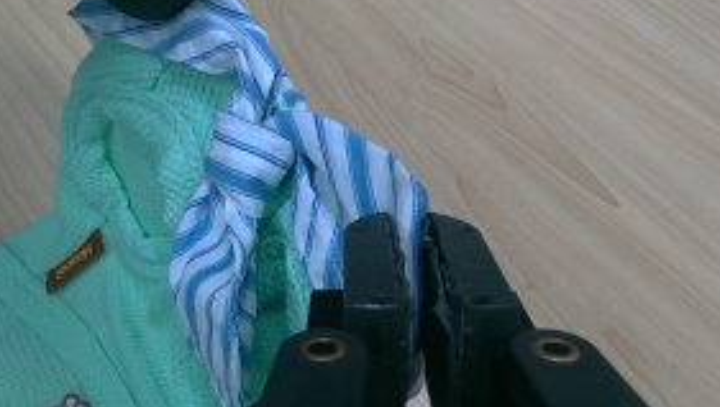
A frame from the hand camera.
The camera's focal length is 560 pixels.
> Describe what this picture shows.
A black gripper is over a knotted blue and white striped cloth and a mint green textured garment with a small brown label, on a light wood-grain surface.
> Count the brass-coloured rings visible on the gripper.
Two rings.
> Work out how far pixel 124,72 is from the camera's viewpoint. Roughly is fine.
About 0.15 meters
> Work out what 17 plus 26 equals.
17 plus 26 equals 43.
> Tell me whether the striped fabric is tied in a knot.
Yes, the striped fabric is tied in a knot.
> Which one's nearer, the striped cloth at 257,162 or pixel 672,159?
The striped cloth at 257,162
